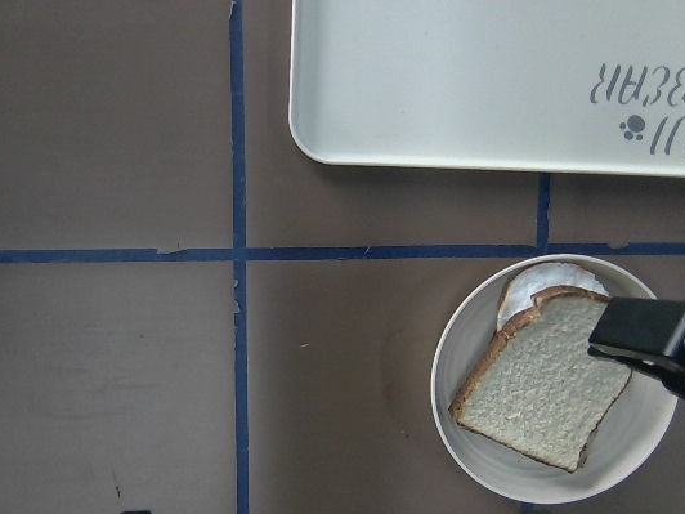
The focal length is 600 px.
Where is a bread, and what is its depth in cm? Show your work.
Pixel: (538, 396)
Endpoints: (509, 446), (595, 292)
Apparent span = sqrt((595 - 509)^2 + (446 - 292)^2) = 176 px
True span ≈ 13.1 cm
Distance from the camera = focal length * true span / apparent span = 600 * 13.1 / 176 = 44.7 cm
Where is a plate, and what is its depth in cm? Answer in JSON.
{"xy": [632, 428], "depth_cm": 48.5}
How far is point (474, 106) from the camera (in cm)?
45.7
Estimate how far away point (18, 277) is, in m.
0.466
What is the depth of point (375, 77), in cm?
45.2
